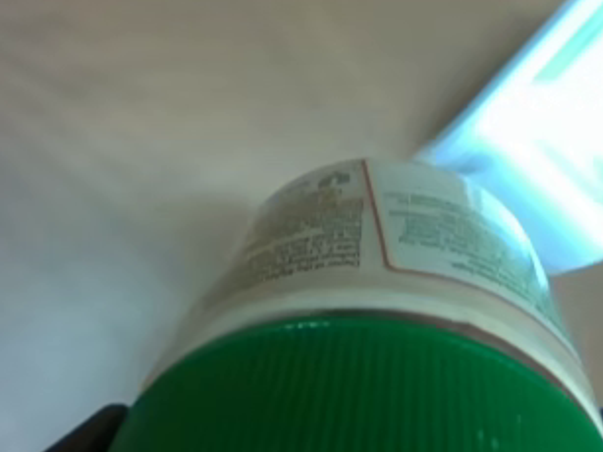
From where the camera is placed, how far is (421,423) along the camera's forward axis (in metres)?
0.062

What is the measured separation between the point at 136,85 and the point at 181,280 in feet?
0.301

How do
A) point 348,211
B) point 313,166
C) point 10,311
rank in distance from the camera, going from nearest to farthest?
point 348,211 → point 10,311 → point 313,166

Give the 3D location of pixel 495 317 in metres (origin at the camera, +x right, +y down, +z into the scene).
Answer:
(0.024, 0.011, 0.078)

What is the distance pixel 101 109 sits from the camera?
0.971 feet

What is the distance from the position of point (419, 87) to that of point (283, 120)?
7.3cm

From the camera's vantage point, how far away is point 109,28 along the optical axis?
301mm

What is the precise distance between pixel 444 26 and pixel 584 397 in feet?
0.929

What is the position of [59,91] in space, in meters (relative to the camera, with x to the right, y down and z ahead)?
(-0.107, -0.060, 0.294)

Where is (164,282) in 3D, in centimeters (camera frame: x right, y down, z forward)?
(-6.0, 2.5, 29.0)

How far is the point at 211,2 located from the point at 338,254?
0.255 metres

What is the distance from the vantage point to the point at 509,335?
7.6 cm

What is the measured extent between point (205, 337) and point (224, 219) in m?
0.218

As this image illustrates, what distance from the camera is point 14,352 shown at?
27.8 cm

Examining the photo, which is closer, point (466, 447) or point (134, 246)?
point (466, 447)

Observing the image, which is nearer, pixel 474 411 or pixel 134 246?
pixel 474 411

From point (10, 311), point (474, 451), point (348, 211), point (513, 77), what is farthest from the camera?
point (10, 311)

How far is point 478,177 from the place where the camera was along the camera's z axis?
285mm

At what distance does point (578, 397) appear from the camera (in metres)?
0.076

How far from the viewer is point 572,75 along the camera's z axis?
0.836ft

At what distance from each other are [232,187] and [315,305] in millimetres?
227

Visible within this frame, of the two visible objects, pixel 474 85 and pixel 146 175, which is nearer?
pixel 146 175

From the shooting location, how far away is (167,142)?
29.9 cm
